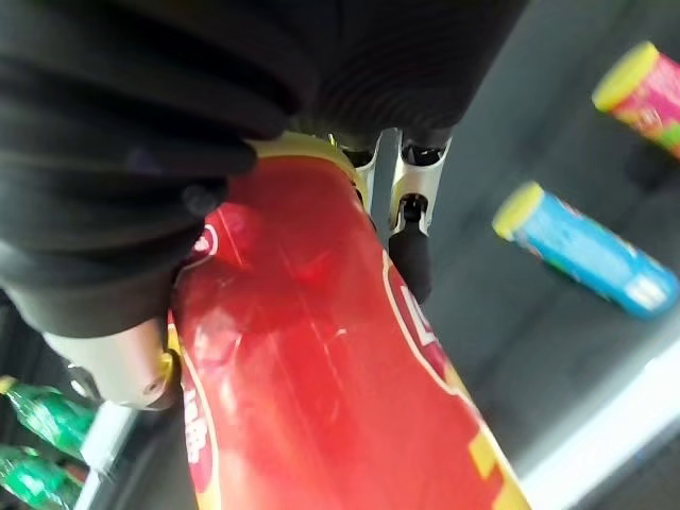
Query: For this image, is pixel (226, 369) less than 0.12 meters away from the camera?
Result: yes
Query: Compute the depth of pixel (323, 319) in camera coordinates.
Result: 0.086 meters
